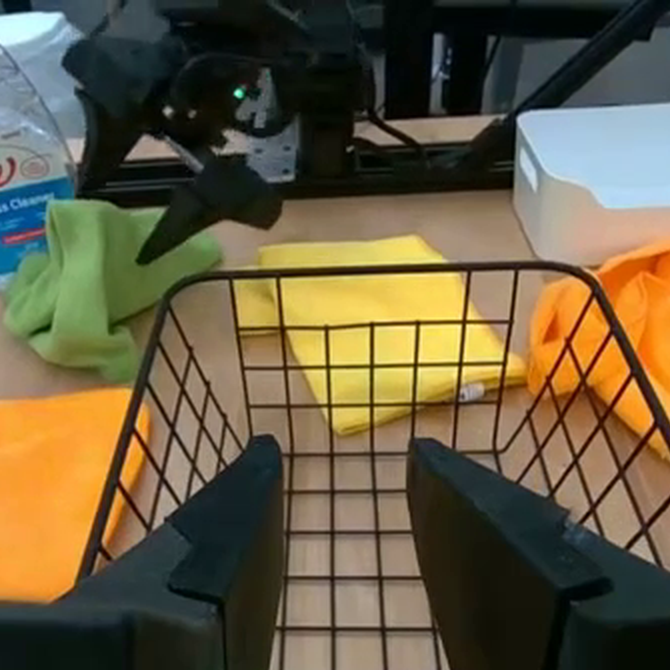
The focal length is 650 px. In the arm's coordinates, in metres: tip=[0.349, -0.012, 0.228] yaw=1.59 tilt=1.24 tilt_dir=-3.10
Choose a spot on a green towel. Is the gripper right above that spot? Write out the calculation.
Green towel: at (79, 289)
Where the gripper would land: below the image
Error right in the image ≈ -0.168 m
Error up in the image ≈ 0.316 m
Image right, in the arm's axes = (cos(yaw), sin(yaw)) = (cos(1.59), sin(1.59)) = (-0.019, 1.000)
Image up, in the arm's axes = (-sin(yaw), cos(yaw)) = (-1.000, -0.019)
Move = error right × image right + error up × image up = -0.168 × (-0.019, 1.000) + 0.316 × (-1.000, -0.019) = (-0.313, -0.174) m
New position = tip + move = (0.349, -0.012) + (-0.313, -0.174) = (0.036, -0.186) m
Length of the move = √((-0.313)² + (-0.174)²) = 0.358 m
Lined up (within 0.02 m)? 0.358 ≥ 0.02, so no
